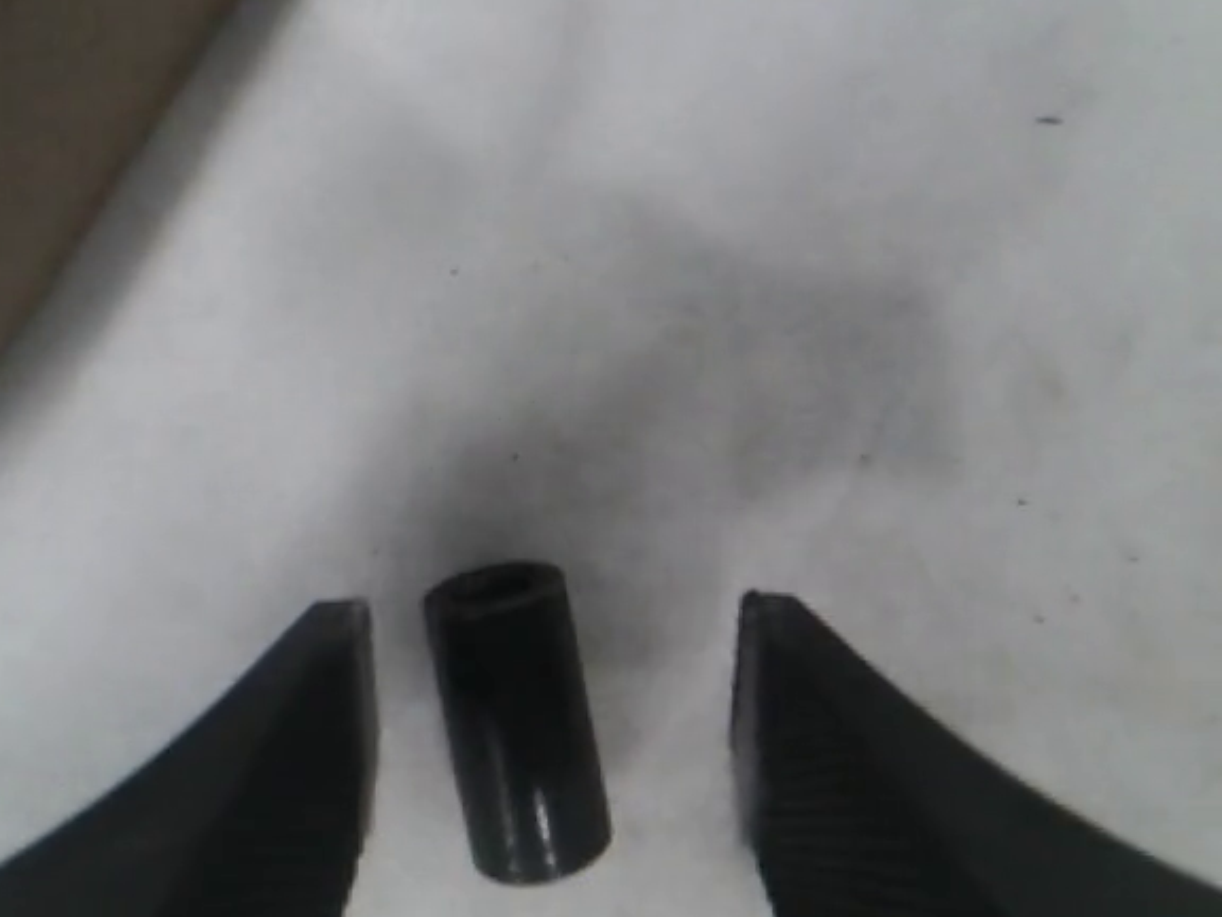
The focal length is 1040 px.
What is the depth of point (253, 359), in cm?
12.6
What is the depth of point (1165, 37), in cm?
13.4
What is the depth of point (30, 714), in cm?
12.8
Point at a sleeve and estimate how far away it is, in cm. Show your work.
Location: (516, 729)
Edge pixels: (449, 737), (588, 710)
Apparent size = √((588 − 449)² + (737 − 710)²) = 142 px
Real size ≈ 1.7 cm
Depth = focal length × real size / apparent size = 1040 × 1.7 / 142 = 12.5 cm
